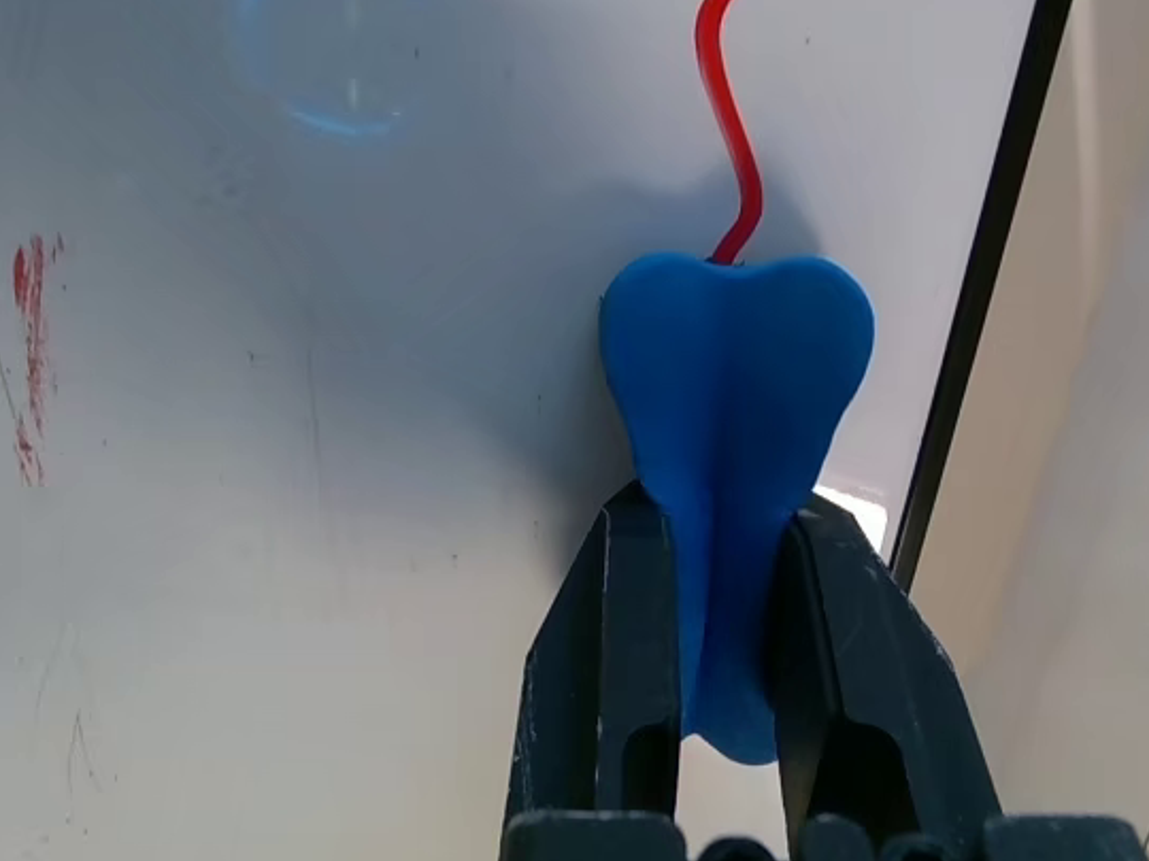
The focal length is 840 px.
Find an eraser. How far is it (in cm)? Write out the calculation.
Position in the image: (737, 390)
Edges: (730, 757), (738, 266)
Span in the image = sqrt((738 - 730)^2 + (757 - 266)^2) = 491 px
Actual span: about 6.8 cm
Distance from the camera = focal length * actual span / span in the image = 840 * 6.8 / 491 = 11.6 cm
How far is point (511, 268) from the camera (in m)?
0.118
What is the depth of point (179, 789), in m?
0.137
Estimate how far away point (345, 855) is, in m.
0.151
